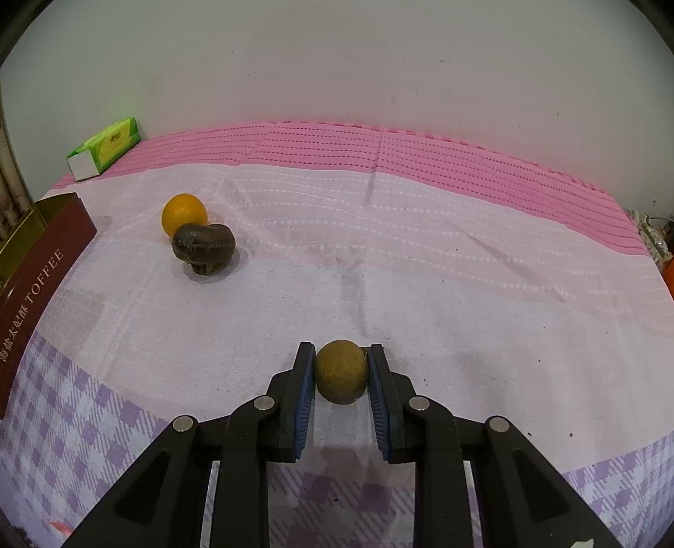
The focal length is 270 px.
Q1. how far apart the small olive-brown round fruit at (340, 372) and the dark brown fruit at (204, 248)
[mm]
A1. roughly 102mm

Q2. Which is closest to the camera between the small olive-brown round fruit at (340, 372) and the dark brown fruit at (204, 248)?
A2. the small olive-brown round fruit

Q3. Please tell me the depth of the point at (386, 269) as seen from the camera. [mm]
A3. roughly 163mm

